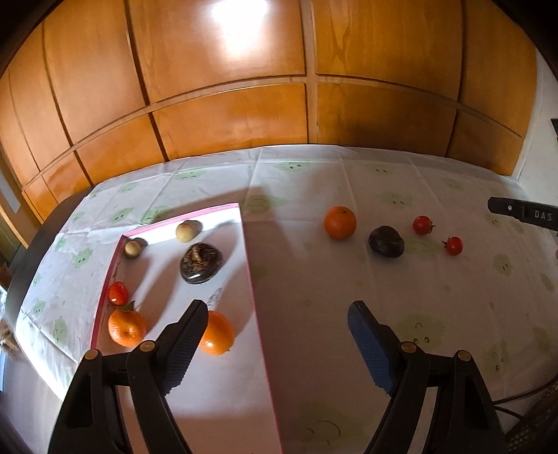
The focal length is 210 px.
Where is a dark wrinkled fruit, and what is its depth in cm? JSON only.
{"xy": [201, 263], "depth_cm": 21.0}
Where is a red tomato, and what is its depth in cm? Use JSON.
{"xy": [118, 292], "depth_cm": 19.6}
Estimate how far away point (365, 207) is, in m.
0.29
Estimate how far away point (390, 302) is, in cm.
19.2
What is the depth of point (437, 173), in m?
0.35
